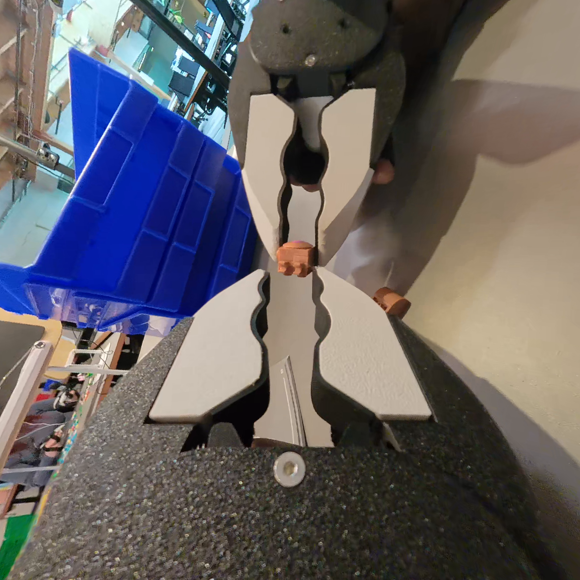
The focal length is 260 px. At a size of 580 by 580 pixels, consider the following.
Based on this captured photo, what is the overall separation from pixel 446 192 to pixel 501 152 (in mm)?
33

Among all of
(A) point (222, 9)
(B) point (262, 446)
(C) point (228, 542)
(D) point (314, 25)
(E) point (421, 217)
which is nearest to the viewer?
(C) point (228, 542)

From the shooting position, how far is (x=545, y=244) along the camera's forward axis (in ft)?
0.396

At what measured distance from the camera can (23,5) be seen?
427.0cm

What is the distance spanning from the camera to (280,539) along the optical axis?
41 millimetres

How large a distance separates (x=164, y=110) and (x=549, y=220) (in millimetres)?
329

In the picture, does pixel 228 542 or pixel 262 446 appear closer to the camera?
pixel 228 542

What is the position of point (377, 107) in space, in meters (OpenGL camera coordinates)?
(0.044, 0.092, -0.131)

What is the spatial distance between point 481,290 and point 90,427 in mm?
166

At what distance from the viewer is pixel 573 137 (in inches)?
5.01

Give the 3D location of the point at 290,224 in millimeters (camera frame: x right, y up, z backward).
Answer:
(1, 74, -296)

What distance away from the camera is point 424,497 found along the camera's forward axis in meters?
0.046

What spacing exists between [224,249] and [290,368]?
0.486ft

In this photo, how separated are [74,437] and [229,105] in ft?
6.417

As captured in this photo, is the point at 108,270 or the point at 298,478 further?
the point at 108,270

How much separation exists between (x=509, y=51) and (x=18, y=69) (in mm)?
8110

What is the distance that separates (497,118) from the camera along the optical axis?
15.9cm

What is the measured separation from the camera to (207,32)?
459.7 cm

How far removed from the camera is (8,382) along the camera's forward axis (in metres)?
0.392

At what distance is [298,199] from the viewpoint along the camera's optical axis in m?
0.303

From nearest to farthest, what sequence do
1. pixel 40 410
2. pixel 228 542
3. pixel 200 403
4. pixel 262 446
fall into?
pixel 228 542 → pixel 200 403 → pixel 262 446 → pixel 40 410

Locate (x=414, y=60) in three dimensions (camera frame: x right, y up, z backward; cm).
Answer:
(9.7, 17.9, -20.3)

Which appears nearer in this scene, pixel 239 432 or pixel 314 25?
pixel 239 432
